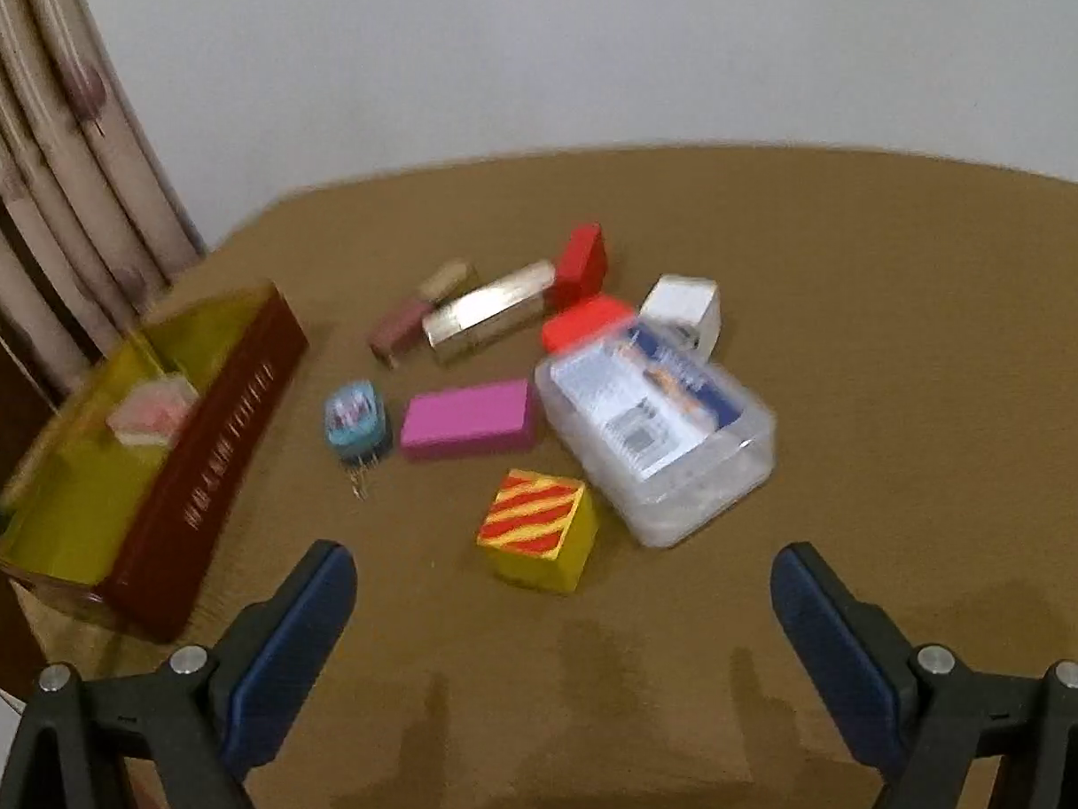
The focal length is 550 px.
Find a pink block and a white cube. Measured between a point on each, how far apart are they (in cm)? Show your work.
Pink block: pixel (470, 421), depth ≈ 26.0 cm
White cube: pixel (683, 306), depth ≈ 25.7 cm
Offset in the image plane ≈ 11.7 cm
Depth offset = 26.0 - 25.7 = 0.3 cm
Total distance = √(offset in the image plane² + depth offset²) = √(11.7² + 0.3²) = 11.7 cm
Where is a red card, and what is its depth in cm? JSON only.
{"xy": [581, 265], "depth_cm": 30.9}
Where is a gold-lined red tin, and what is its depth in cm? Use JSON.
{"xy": [217, 448], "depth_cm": 28.1}
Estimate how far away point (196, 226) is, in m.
0.857
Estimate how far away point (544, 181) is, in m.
0.504
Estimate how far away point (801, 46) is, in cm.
36.3
